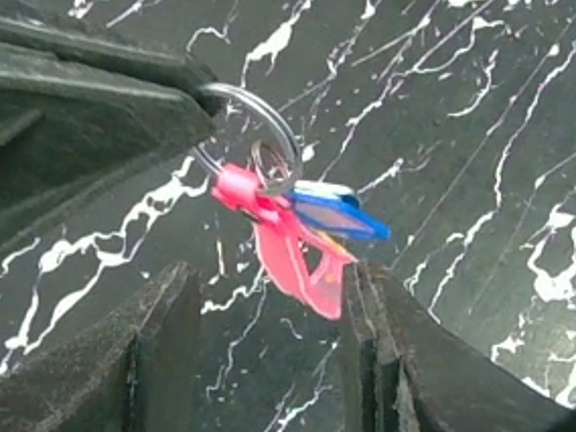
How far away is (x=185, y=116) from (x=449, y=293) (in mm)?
217

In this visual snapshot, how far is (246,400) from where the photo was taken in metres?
0.37

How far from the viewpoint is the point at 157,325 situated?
11.0cm

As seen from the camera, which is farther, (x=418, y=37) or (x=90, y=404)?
(x=418, y=37)

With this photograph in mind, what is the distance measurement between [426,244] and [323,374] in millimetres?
75

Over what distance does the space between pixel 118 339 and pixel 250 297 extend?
281mm

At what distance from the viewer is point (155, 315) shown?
11.4cm

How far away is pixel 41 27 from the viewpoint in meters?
0.17

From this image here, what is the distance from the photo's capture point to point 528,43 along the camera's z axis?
1.227ft

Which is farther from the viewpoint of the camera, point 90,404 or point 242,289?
point 242,289

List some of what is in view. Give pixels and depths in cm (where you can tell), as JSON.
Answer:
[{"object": "blue-headed key", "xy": [341, 220], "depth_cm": 18.9}, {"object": "keyring", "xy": [297, 256]}]

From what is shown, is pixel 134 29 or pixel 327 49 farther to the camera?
pixel 134 29

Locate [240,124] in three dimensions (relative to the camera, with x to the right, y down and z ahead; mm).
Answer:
(-25, -48, 417)

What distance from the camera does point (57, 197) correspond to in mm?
186

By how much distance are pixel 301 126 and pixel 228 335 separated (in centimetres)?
10.9

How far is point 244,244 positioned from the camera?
39.4cm

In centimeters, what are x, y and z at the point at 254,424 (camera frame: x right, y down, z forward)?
(-1.5, 9.4, 36.5)

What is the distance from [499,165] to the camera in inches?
14.23
